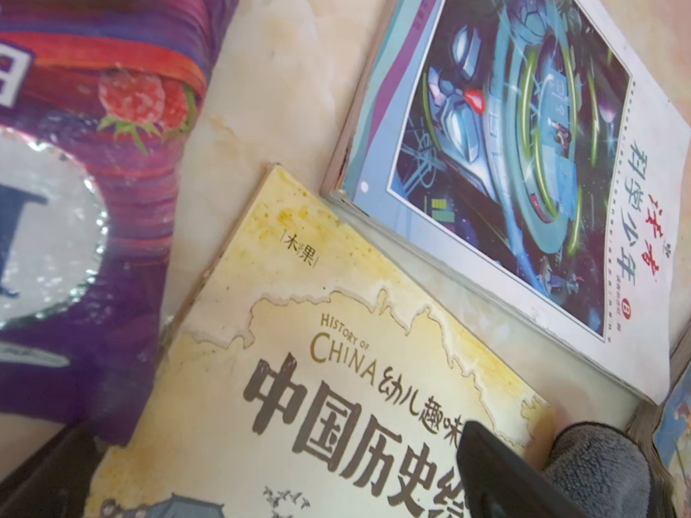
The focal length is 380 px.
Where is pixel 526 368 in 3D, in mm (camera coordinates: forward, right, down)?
(206, 84, 48)

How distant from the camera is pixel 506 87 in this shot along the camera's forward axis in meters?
0.191

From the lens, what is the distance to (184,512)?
106 mm

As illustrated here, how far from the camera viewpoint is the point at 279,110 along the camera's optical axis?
123 mm

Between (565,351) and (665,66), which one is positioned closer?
(565,351)

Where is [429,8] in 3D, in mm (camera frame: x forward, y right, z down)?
(160, 35, -99)

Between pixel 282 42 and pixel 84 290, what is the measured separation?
3.89 inches

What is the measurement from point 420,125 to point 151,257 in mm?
117

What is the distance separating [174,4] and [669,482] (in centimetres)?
32.4

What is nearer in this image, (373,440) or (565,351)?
(373,440)

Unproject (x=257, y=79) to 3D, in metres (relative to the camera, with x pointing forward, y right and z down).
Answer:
(0.118, -0.030, -0.056)

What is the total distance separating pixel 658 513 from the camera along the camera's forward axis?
0.799 feet

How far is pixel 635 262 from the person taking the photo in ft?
0.860

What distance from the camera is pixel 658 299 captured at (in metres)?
0.277

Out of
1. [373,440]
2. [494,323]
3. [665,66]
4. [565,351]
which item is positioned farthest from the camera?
[665,66]

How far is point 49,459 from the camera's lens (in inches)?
2.80

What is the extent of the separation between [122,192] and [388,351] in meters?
0.111

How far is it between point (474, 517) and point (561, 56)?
218 mm

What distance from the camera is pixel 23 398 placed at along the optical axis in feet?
0.253

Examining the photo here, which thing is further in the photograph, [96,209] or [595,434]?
[595,434]

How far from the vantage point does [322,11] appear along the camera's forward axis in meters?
0.134

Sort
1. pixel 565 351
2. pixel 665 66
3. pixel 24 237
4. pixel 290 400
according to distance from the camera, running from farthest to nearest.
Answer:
pixel 665 66 → pixel 565 351 → pixel 290 400 → pixel 24 237
